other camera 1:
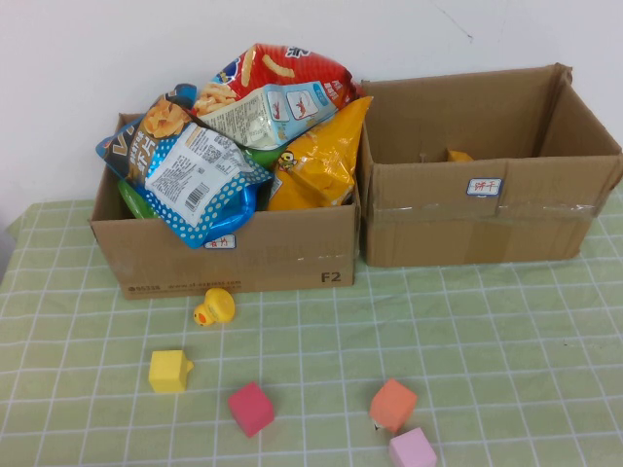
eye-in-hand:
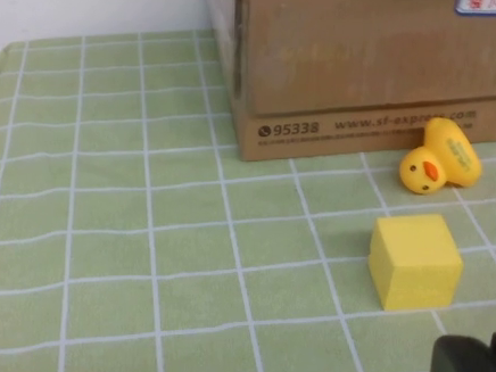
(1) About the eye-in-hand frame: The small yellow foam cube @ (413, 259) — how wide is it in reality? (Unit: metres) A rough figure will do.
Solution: 0.05
